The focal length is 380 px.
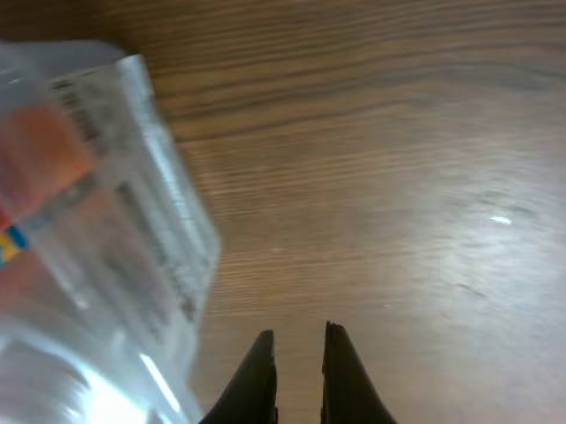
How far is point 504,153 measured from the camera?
168mm

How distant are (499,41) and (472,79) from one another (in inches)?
0.63

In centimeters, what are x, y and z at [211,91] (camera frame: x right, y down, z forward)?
(-3.0, -5.2, 16.3)

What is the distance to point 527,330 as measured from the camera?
8.44 inches

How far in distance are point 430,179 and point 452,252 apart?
0.142 ft

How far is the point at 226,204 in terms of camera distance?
188mm

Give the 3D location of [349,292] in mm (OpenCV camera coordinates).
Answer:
(36, 44, 209)

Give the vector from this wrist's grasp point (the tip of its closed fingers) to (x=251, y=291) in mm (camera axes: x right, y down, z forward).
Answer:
(-18, 10, 117)

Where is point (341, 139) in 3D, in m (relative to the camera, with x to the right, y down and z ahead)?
(0.026, -0.032, 0.170)

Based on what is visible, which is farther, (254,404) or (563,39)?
(563,39)

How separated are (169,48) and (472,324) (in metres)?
0.210

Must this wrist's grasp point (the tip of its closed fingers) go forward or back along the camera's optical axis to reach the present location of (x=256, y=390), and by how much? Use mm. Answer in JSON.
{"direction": "back", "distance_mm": 30}

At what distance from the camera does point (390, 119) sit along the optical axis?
16.4 cm

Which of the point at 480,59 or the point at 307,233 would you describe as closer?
the point at 480,59

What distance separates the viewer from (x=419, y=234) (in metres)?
0.190

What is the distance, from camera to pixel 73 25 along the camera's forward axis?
15.4 cm

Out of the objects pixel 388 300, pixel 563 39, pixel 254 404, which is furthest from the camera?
pixel 388 300

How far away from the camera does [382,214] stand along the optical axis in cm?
18.6

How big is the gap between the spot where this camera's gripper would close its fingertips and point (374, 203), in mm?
106

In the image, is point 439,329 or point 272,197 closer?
point 272,197

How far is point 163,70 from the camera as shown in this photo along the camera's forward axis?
0.160 m

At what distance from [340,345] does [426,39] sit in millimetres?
126

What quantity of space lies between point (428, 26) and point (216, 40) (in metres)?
0.084

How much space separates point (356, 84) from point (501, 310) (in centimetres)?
14.9

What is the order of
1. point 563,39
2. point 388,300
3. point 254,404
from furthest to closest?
point 388,300 > point 563,39 > point 254,404

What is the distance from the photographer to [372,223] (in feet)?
0.617

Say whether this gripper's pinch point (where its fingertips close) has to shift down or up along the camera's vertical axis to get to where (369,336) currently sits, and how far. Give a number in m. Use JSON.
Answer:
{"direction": "down", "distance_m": 0.038}
